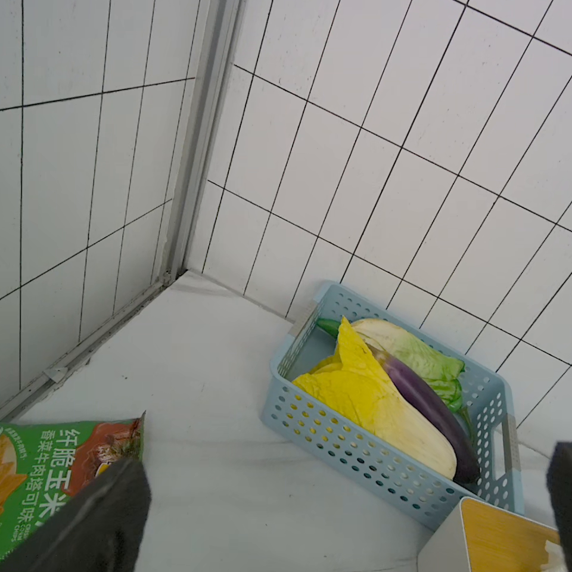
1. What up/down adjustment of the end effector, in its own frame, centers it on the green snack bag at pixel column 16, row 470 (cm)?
down: 20.2 cm
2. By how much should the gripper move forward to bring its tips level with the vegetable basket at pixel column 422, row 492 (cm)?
about 20.3 cm
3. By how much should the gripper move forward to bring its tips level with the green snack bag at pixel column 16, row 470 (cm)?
about 14.4 cm
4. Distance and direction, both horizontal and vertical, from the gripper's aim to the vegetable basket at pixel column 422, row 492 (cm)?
right: 10.1 cm; down: 31.8 cm
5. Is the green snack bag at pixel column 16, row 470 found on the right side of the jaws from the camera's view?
no
